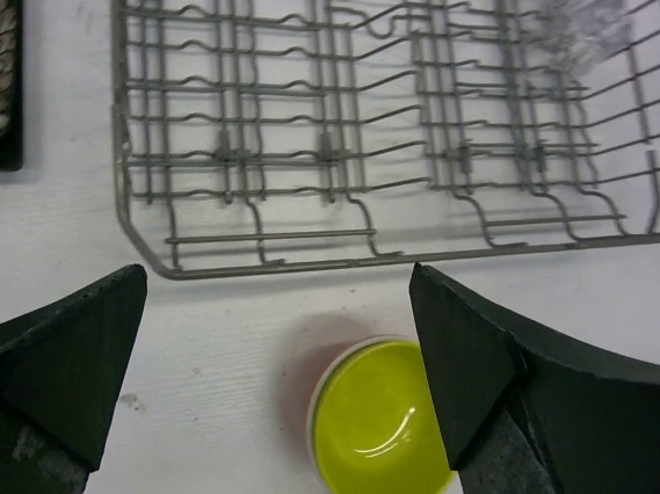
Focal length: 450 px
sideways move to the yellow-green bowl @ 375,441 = right: 6.7 centimetres
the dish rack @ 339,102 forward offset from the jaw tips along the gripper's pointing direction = 24.6 centimetres
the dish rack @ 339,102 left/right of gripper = right
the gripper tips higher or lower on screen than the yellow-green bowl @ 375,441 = higher
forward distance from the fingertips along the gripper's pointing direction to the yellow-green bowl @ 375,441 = 2.1 centimetres
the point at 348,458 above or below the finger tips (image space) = below
